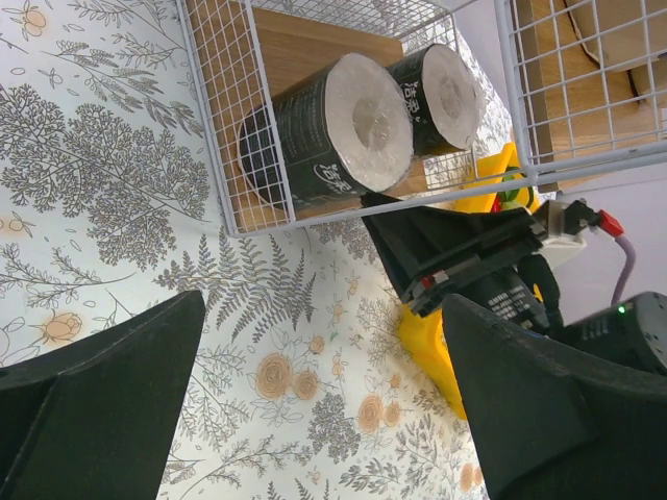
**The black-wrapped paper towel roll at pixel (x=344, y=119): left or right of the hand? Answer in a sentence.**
Relative to the end effector, the black-wrapped paper towel roll at pixel (x=344, y=119) falls on the right.

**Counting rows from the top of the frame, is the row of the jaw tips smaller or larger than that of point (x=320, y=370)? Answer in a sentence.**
The row number is smaller for the jaw tips.

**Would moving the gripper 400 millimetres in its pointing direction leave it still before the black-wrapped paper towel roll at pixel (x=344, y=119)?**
No.

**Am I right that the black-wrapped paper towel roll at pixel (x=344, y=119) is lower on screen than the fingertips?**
No.

